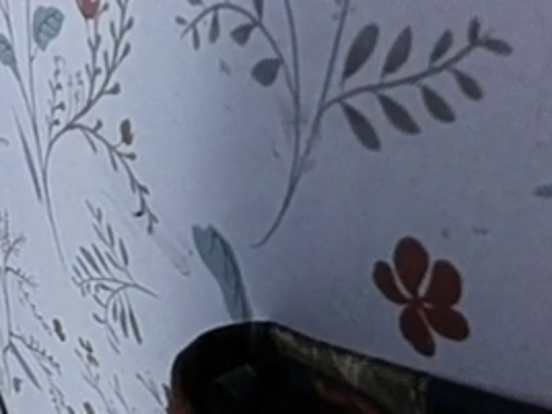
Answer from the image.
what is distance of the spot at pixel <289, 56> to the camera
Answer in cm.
9.7 centimetres.
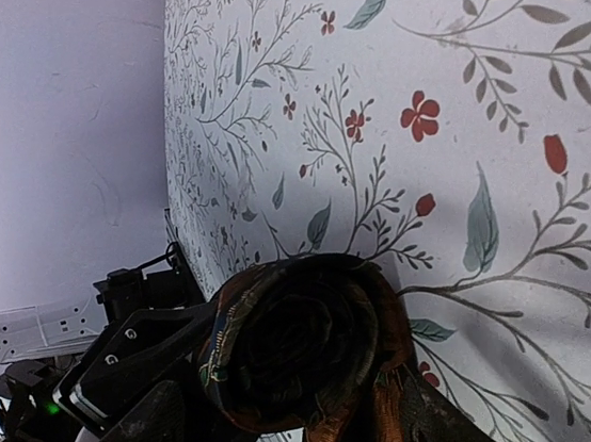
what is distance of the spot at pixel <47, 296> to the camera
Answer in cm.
66.3 centimetres.
